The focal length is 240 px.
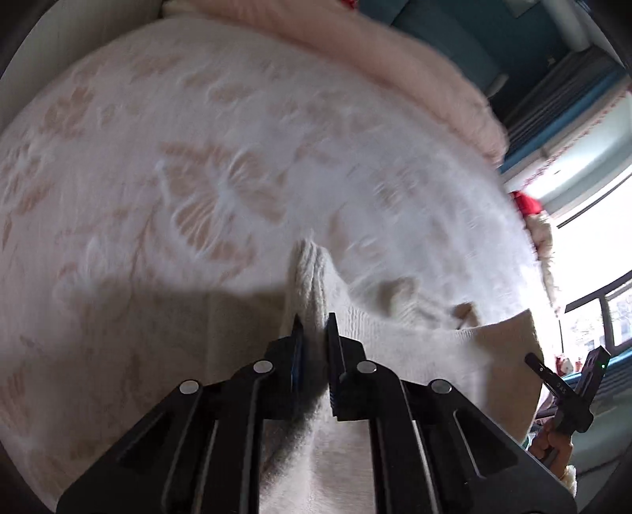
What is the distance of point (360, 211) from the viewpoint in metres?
0.283

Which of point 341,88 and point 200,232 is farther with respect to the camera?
point 341,88

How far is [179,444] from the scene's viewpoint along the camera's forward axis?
4.0 cm

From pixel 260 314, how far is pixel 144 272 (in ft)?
0.311

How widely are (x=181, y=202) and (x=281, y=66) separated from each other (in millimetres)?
398

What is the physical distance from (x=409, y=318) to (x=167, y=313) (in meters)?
0.226

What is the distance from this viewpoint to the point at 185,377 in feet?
0.430

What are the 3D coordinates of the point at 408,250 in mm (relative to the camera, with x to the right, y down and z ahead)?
(121, -10, 298)

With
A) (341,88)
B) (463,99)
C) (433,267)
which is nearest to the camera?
(433,267)

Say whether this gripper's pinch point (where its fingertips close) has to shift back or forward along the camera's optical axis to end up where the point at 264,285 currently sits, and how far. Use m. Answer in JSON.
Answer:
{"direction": "forward", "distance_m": 0.059}

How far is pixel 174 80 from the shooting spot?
23.0 cm

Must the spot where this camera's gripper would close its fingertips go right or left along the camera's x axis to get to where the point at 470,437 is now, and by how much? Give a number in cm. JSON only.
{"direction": "right", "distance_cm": 4.3}

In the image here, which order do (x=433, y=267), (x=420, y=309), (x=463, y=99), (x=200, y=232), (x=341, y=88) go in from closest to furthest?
(x=200, y=232)
(x=420, y=309)
(x=433, y=267)
(x=341, y=88)
(x=463, y=99)

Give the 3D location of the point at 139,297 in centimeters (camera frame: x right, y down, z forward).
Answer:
(-12.3, 2.8, 13.6)

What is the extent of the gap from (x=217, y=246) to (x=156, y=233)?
0.172 ft

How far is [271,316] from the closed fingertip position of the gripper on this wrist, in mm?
61

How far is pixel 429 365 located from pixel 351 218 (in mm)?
182

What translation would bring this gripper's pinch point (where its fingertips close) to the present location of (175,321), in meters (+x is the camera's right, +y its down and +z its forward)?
(-0.096, 0.009, 0.014)

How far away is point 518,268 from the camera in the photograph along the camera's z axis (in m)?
0.583

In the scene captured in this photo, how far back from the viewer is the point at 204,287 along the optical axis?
166 millimetres

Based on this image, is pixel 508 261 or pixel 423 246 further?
pixel 508 261

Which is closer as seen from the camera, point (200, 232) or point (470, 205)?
point (200, 232)

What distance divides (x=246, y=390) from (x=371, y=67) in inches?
34.54

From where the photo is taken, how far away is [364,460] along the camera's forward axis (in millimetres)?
143

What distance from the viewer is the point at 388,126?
0.460m

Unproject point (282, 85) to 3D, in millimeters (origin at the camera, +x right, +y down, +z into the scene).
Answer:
(-55, -293, 339)

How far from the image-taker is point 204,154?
0.211 meters
